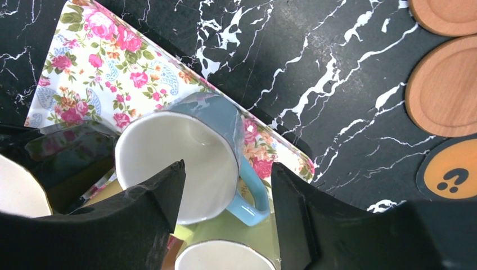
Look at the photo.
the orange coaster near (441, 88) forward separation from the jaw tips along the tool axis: 8.8 cm
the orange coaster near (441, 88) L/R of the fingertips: Right
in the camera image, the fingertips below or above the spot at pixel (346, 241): Above
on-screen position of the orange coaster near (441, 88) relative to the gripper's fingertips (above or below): Above
